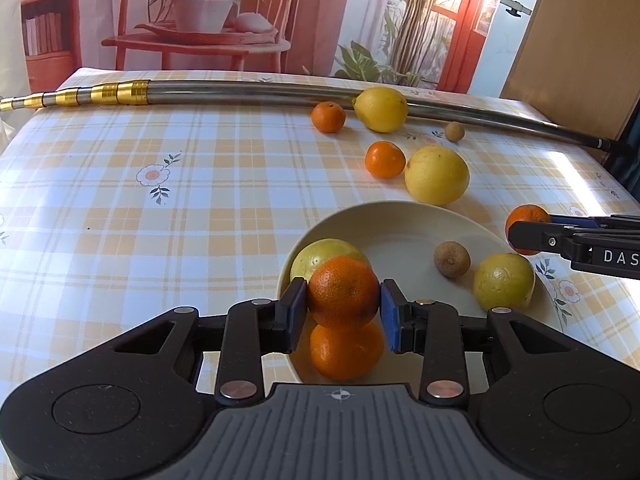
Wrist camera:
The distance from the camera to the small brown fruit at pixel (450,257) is 24.6 cm.
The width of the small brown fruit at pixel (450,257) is 2.5 cm.
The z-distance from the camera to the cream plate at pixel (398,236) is 27.2 cm.
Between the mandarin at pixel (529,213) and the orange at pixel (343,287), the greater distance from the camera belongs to the mandarin.
